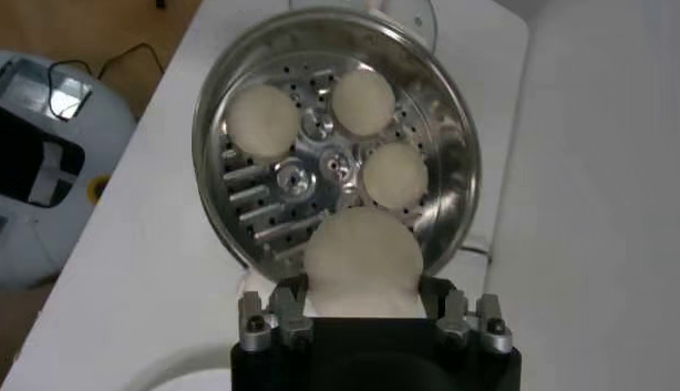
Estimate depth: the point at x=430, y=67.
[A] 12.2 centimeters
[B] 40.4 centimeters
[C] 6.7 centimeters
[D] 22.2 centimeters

B

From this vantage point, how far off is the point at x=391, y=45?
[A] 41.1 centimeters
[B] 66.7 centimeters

A

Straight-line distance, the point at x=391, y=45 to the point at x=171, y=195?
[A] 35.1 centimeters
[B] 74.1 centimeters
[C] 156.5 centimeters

A

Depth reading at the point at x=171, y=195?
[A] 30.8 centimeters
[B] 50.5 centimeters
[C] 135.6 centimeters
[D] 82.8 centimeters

B

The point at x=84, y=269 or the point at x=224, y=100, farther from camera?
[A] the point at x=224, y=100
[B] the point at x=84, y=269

B

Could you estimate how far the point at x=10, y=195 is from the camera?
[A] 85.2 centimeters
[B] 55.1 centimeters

A

